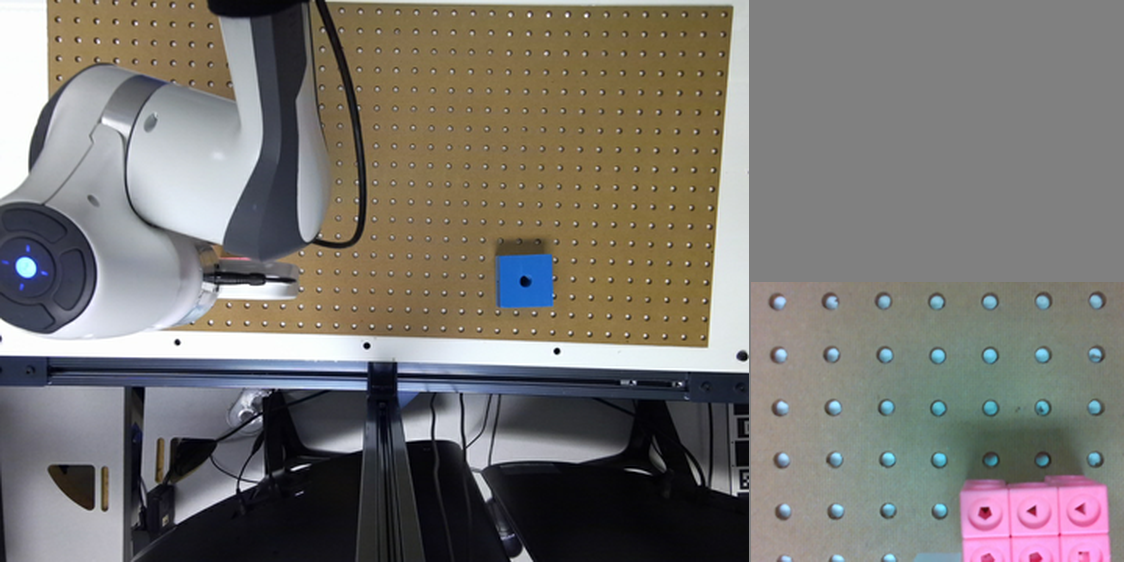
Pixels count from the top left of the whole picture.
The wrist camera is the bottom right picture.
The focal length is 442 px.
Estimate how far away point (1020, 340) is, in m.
0.21
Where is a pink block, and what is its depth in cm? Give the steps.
Pixel: (1034, 530)
Opposite edges: (1010, 509), (1056, 509)
Span in the image = 1056 - 1010 = 46 px
True span ~ 1.8 cm
Depth = focal length * true span / span in the image = 442 * 1.8 / 46 = 17.3 cm
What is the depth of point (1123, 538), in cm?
21.8
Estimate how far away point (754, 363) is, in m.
0.21
